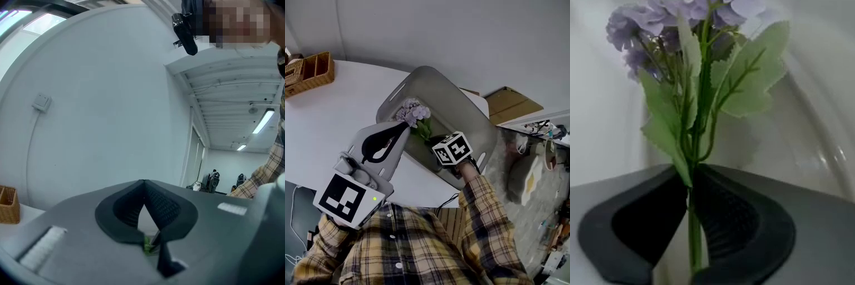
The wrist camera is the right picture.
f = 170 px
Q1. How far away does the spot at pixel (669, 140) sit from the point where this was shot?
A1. 0.100 meters

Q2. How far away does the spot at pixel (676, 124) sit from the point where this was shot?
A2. 0.099 meters

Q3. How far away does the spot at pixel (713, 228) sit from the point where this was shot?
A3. 0.108 meters

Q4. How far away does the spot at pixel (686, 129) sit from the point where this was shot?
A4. 0.102 meters

